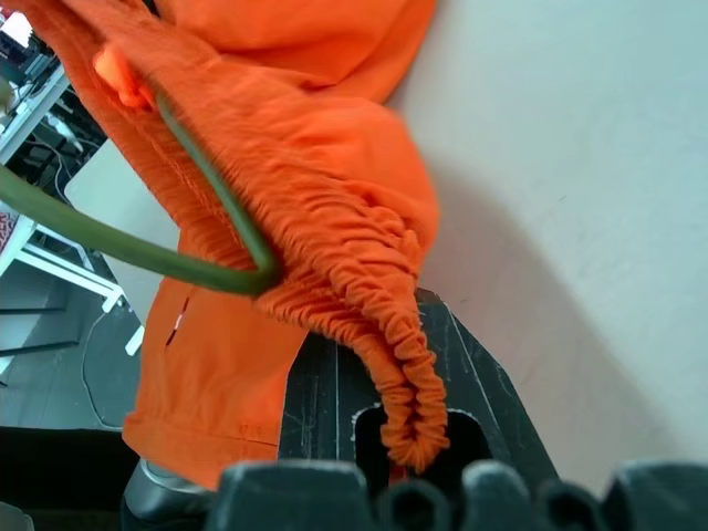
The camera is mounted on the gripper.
In this image, the depth of pixel (480, 309) is roughly 8 inches.
In this image, the depth of pixel (653, 117) is roughly 8 inches.
In this image, the depth of pixel (302, 208) is roughly 3 inches.
In this image, the depth of pixel (647, 426) is roughly 6 inches.
In this image, the depth of pixel (655, 440) is roughly 6 inches.
The real-world distance between pixel (453, 345) and pixel (653, 117) is approximately 8 inches.
